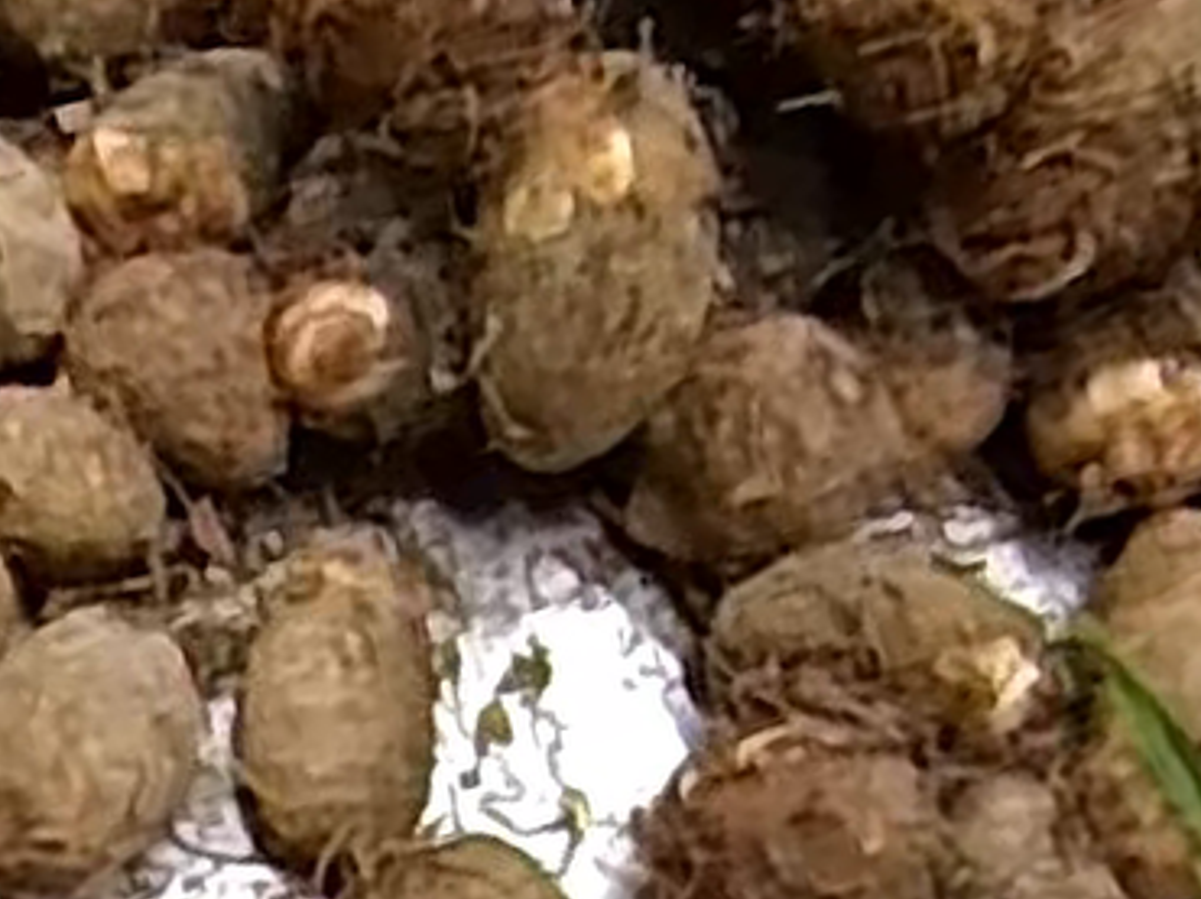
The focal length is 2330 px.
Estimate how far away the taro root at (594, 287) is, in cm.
42.7
